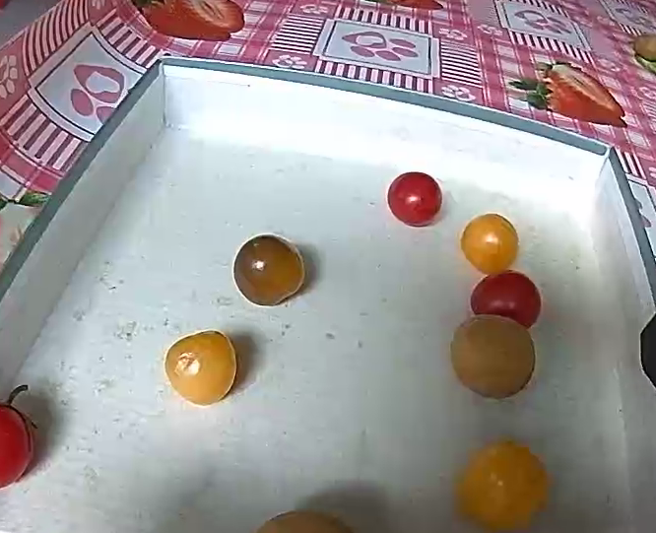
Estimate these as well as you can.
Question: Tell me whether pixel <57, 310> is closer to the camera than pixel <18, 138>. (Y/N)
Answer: Y.

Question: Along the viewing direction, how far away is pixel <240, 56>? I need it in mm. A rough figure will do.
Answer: 342

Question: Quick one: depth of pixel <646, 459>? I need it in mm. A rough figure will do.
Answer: 167

